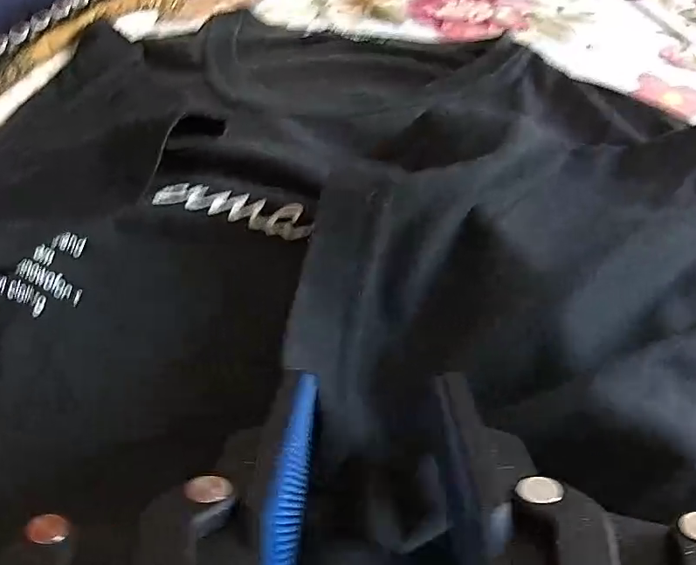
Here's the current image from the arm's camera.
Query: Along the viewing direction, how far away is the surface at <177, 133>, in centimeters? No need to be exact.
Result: 23
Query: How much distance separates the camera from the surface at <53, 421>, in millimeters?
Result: 155
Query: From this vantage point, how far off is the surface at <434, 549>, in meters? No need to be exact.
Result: 0.12
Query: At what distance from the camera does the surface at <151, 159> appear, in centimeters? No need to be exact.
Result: 23
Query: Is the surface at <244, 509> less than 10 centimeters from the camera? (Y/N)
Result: Y
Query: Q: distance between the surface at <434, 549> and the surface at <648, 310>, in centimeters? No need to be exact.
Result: 9
